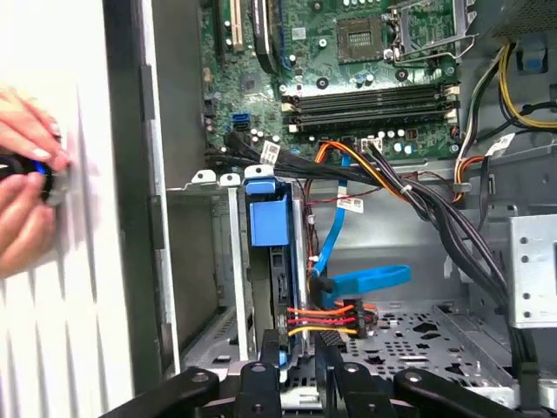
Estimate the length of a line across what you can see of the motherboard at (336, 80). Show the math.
Actual size: about 24.5 cm
Opposite edges: (204, 80), (458, 80)
Apparent size = 458 - 204 = 254 px
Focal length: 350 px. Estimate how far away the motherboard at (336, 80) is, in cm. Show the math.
Depth = focal length * actual size / apparent size = 350 * 24.5 / 254 = 33.8 cm
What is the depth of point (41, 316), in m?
0.409
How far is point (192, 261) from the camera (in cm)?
29.7
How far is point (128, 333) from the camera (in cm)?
20.3
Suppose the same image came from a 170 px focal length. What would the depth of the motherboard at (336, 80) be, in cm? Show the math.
Depth = focal length * actual size / apparent size = 170 * 24.5 / 254 = 16.4 cm
